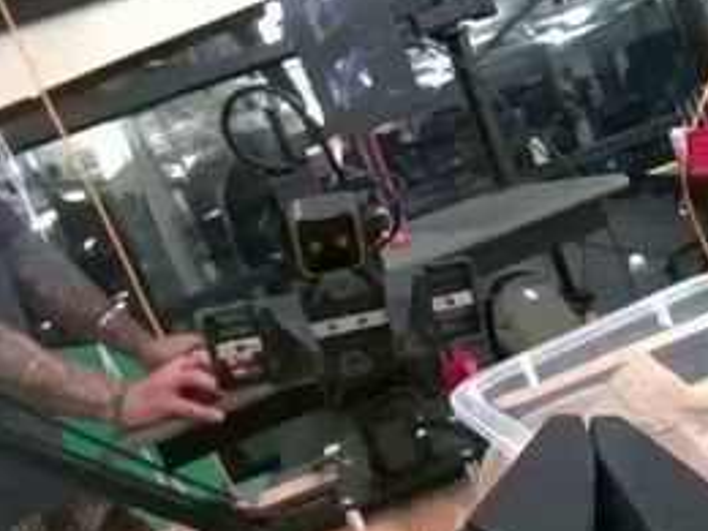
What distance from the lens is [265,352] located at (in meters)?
0.604

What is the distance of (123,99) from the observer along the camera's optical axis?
337.0 centimetres

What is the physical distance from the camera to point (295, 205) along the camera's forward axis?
0.635 m

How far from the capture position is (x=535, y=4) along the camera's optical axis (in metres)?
3.337

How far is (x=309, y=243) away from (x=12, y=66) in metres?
2.887

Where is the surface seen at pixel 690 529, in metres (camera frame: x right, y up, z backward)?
(0.028, -0.022, -0.069)

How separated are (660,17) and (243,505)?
3.040 metres

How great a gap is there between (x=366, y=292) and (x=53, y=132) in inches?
118.30

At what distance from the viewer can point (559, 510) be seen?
0.075m

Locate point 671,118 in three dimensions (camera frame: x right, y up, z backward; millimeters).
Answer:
(1253, 585, -3336)

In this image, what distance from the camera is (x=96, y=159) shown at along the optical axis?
3400 mm

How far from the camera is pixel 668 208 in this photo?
3084mm

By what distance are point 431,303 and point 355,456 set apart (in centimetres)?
22.5

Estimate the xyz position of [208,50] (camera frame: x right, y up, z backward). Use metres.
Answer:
(-0.503, 0.771, -3.332)

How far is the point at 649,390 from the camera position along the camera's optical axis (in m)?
0.402

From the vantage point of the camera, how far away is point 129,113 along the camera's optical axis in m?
3.377
